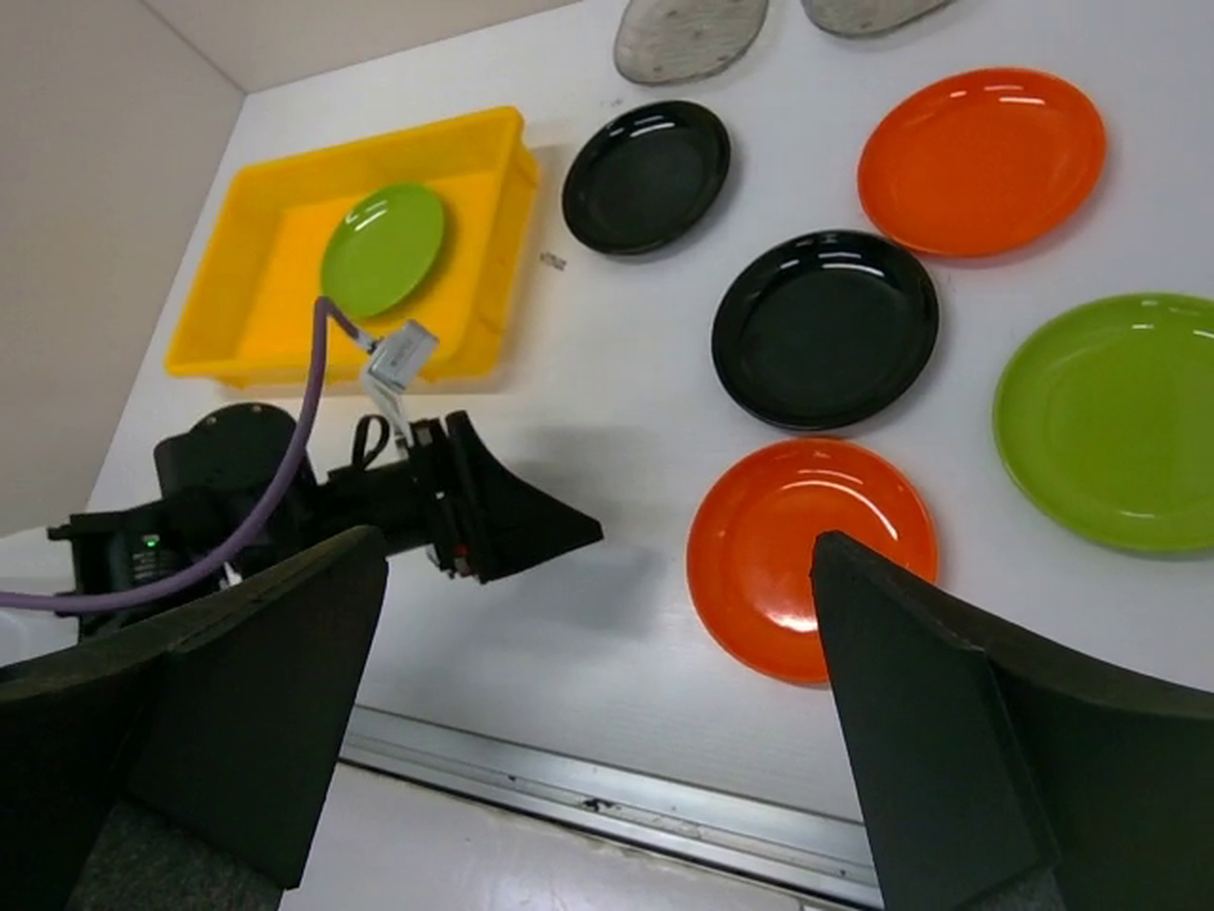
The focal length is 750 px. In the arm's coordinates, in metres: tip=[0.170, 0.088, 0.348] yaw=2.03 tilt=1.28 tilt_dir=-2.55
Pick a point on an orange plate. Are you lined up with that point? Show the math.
Orange plate: pixel (793, 492)
Going straight down, the gripper lands at: (865, 679)
Error right in the picture ≈ -0.031 m
Error up in the picture ≈ 0.117 m
Picture right, in the arm's axes = (cos(yaw), sin(yaw)) = (cos(2.03), sin(2.03)) = (-0.443, 0.896)
Picture up, in the arm's axes = (-sin(yaw), cos(yaw)) = (-0.896, -0.443)
Move = error right · picture right + error up · picture up = -0.031 · (-0.443, 0.896) + 0.117 · (-0.896, -0.443) = (-0.091, -0.080) m
Goal = tip + move = (0.170, 0.088) + (-0.091, -0.080) = (0.079, 0.008) m
Length of the move = √((-0.091)² + (-0.080)²) = 0.121 m
Lined up (within 0.02 m)? 0.121 ≥ 0.02, so no
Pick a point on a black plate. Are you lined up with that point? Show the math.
Black plate: pixel (824, 331)
Going straight down, the gripper lands at: (865, 679)
Error right in the picture ≈ -0.001 m
Error up in the picture ≈ 0.229 m
Picture right, in the arm's axes = (cos(yaw), sin(yaw)) = (cos(2.03), sin(2.03)) = (-0.443, 0.896)
Picture up, in the arm's axes = (-sin(yaw), cos(yaw)) = (-0.896, -0.443)
Move = error right · picture right + error up · picture up = -0.001 · (-0.443, 0.896) + 0.229 · (-0.896, -0.443) = (-0.205, -0.102) m
Goal = tip + move = (0.170, 0.088) + (-0.205, -0.102) = (-0.035, -0.014) m
Length of the move = √((-0.205)² + (-0.102)²) = 0.229 m
Lined up (within 0.02 m)? 0.229 ≥ 0.02, so no
